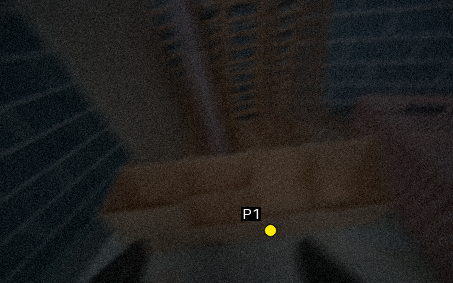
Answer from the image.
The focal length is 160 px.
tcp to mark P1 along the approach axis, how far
6.9 centimeters
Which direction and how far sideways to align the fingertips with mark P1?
right: 5.9 centimeters
